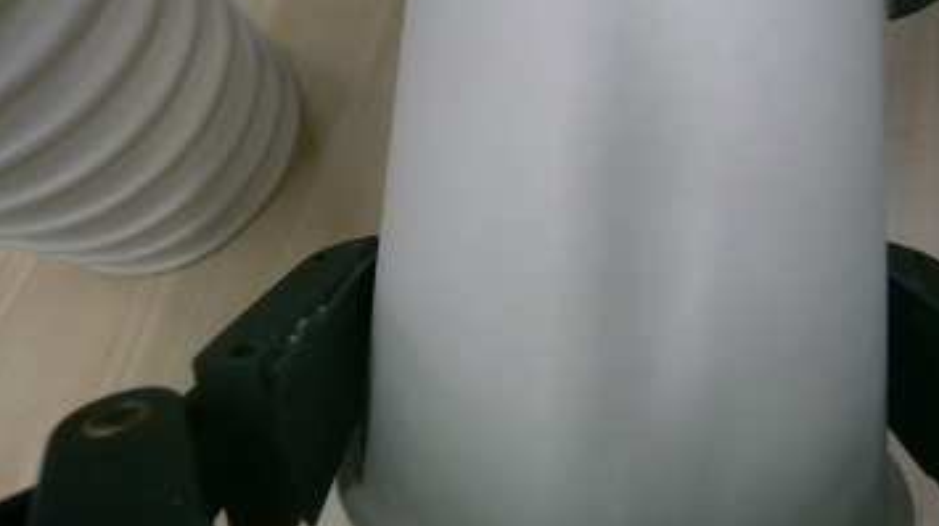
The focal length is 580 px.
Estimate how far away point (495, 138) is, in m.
0.063
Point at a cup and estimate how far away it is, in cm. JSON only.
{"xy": [630, 218], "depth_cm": 5.8}
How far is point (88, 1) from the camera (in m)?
0.106
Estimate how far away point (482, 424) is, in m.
0.062
